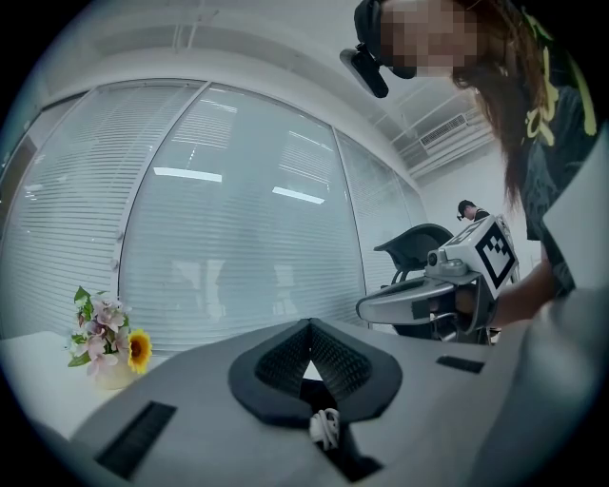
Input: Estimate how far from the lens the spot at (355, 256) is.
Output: Around 79.3 cm.
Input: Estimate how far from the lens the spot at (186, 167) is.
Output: Around 43.8 cm.
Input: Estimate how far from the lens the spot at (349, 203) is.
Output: Around 89.2 cm.
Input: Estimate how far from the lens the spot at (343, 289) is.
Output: Around 69.3 cm.
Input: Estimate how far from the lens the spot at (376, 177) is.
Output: Around 126.6 cm.
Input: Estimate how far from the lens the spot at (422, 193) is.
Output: Around 216.6 cm.
